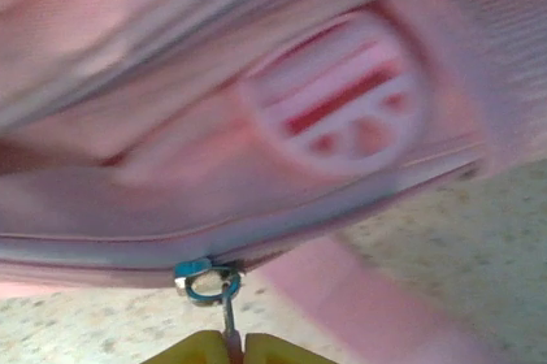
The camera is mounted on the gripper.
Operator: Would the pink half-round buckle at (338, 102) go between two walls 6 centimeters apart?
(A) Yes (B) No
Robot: A
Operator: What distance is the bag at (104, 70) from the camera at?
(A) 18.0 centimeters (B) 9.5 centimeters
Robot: B
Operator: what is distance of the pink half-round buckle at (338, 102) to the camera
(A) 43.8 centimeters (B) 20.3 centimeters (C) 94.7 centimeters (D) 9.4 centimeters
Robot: D
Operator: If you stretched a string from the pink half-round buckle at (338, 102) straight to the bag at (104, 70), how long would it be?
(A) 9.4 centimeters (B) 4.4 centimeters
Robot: B
